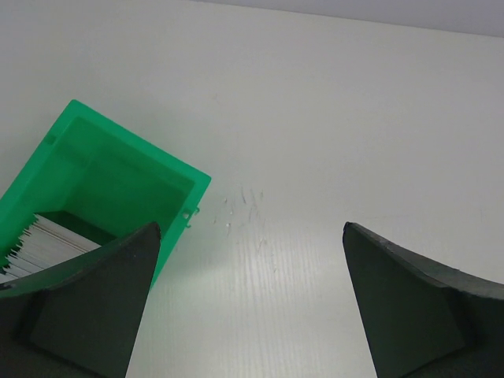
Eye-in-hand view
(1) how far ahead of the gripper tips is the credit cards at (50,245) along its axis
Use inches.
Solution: around 1.4 inches
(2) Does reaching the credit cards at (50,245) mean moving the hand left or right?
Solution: left
